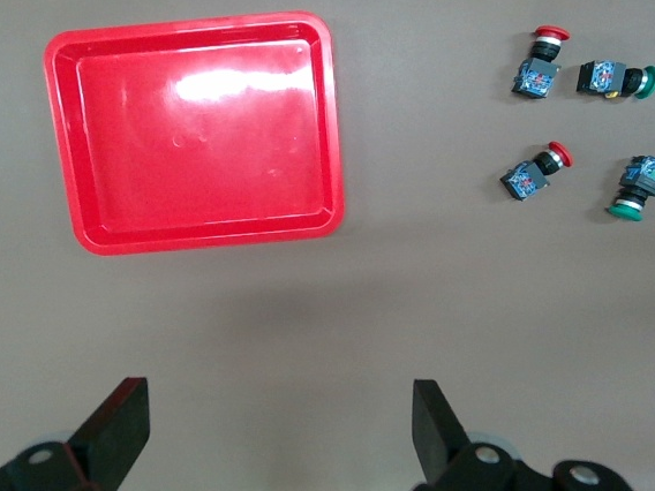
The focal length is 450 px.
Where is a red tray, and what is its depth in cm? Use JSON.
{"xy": [197, 125], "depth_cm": 54.9}
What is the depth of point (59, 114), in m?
0.518
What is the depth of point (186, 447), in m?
0.628
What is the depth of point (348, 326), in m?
0.600
